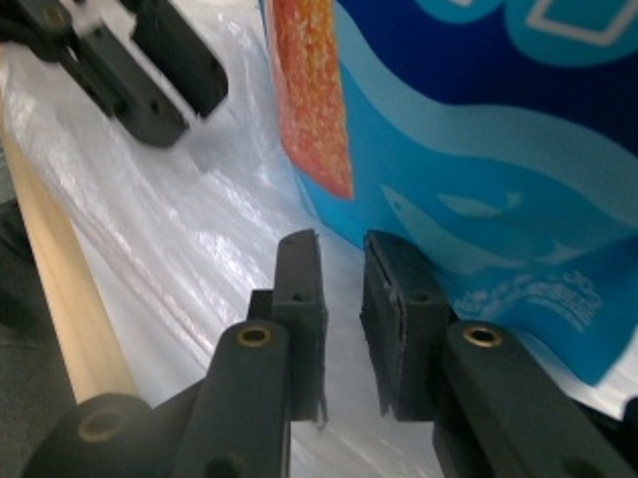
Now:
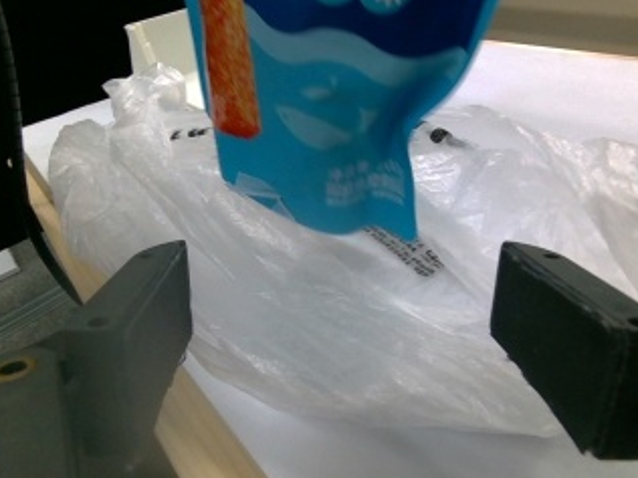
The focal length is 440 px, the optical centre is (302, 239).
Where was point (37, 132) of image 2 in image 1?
out of view
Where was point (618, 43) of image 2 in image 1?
out of view
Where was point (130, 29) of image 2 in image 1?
out of view
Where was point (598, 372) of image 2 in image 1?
on the gripper
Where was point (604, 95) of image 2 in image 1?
out of view
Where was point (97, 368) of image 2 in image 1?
on the gripper
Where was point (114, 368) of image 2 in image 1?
on the gripper
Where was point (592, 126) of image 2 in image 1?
out of view
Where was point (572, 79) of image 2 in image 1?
out of view
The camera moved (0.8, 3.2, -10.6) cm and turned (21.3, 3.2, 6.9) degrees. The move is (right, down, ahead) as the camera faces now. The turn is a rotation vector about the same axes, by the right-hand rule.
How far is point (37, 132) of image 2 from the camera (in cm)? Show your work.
Same point in image 1: out of view, so can't triangulate
Depth by eye ≈ 51.3 cm
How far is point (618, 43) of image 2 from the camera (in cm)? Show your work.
Same point in image 1: out of view, so can't triangulate
Depth by eye ≈ 129.7 cm
